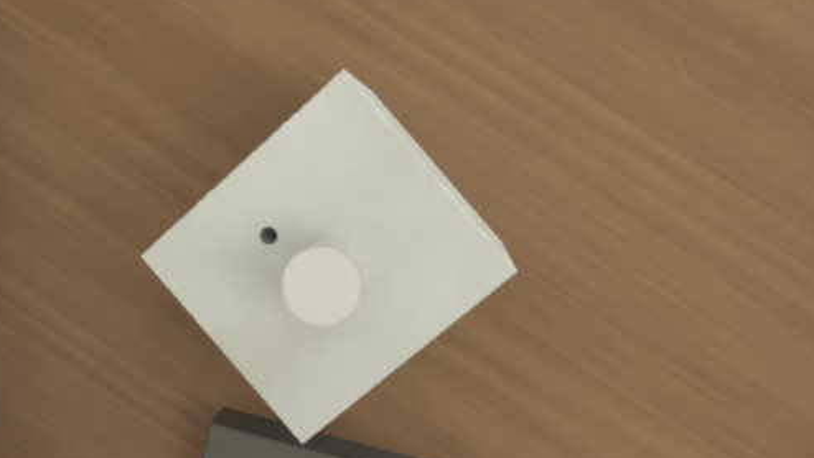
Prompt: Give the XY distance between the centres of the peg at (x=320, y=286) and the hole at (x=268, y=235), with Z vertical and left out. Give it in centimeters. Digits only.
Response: 2

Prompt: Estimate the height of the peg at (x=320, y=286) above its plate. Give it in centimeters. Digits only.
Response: 2

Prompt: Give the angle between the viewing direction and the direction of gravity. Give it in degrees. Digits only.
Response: 8

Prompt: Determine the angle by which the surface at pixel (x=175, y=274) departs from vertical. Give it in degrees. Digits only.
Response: 90

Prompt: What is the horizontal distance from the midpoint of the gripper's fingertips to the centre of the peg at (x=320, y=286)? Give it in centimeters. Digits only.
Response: 3

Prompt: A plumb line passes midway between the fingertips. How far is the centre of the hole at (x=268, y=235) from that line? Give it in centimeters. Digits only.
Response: 4

